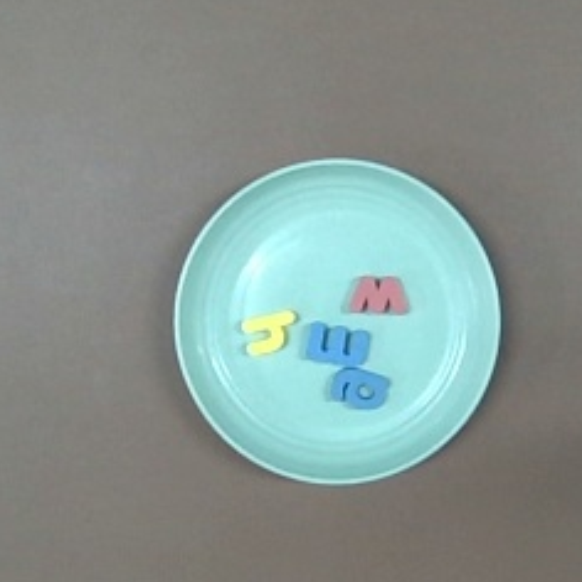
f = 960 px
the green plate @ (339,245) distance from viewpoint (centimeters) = 60
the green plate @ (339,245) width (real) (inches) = 8
